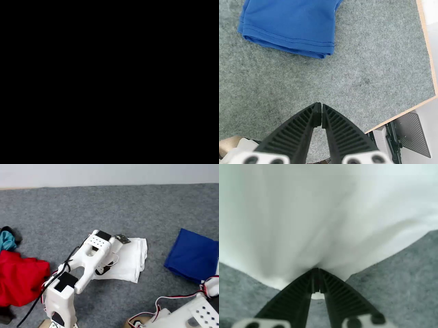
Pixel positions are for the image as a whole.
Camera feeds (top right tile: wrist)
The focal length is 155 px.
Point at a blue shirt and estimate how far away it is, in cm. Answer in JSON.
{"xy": [291, 23], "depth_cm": 24.3}
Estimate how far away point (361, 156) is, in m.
0.07
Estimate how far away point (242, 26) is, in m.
0.23
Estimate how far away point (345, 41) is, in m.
0.31
